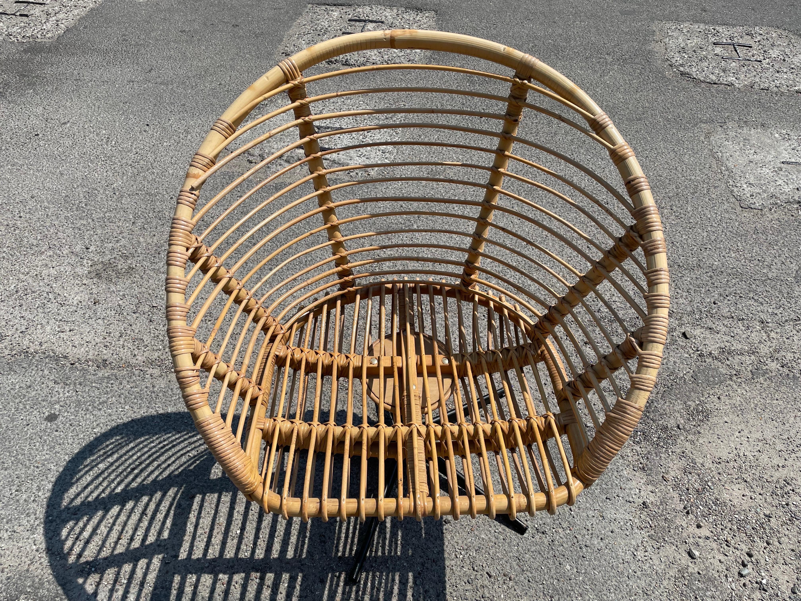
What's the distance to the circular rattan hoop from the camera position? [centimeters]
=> 107.9
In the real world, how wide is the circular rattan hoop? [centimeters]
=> 71.0
